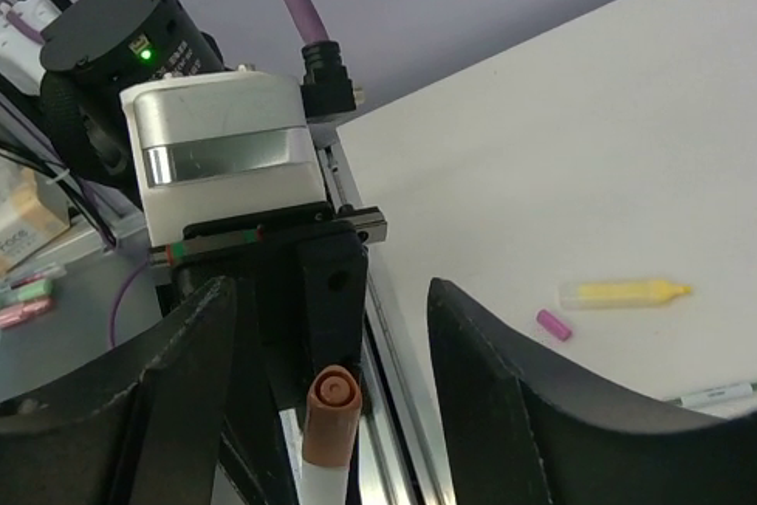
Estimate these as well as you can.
### Current distance from fingertips to the pale yellow highlighter?
1. 439 millimetres 2. 147 millimetres 3. 254 millimetres
1

